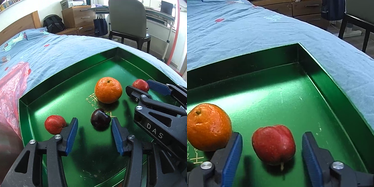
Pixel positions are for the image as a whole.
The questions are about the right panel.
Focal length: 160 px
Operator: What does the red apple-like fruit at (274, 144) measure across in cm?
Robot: 3.5
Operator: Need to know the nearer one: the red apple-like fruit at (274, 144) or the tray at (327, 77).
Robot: red apple-like fruit
